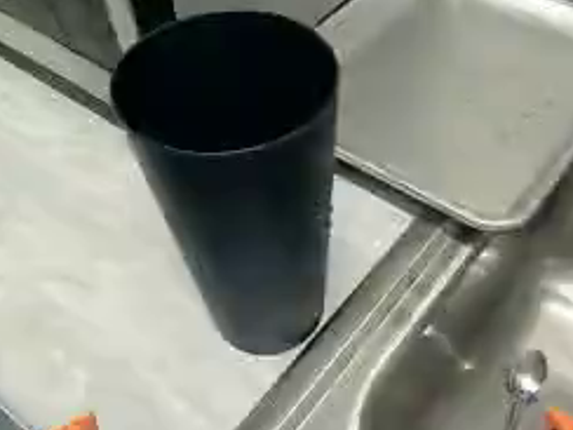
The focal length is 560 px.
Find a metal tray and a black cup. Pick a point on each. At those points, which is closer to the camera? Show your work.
Metal tray: pixel (487, 52), depth ~ 49.3 cm
Black cup: pixel (226, 97), depth ~ 26.4 cm
Depths: 26.4 < 49.3
Answer: black cup
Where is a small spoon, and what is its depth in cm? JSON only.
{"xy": [527, 374], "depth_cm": 53.9}
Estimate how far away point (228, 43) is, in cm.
24.5
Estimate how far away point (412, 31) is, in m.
0.510
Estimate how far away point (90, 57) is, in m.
0.379
